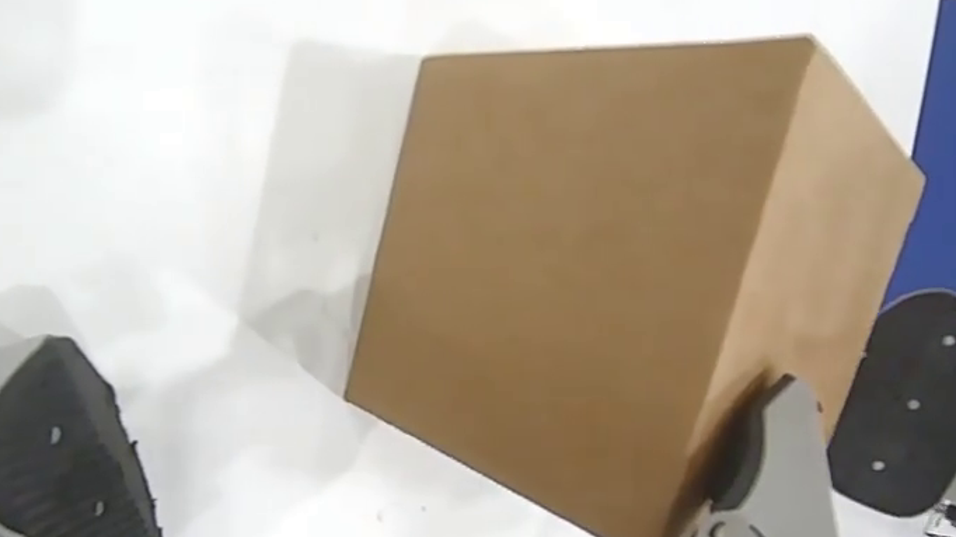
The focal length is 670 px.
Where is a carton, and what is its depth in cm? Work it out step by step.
Location: (613, 279)
Opposite edges: (534, 500), (703, 44)
Size in the image = √((703 − 534)² + (500 − 44)²) = 486 px
True size ≈ 8.2 cm
Distance from the camera = focal length × true size ÷ size in the image = 670 × 8.2 ÷ 486 = 11.3 cm
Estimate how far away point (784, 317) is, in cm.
11.7
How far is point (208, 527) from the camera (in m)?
0.144
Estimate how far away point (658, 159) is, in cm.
10.8
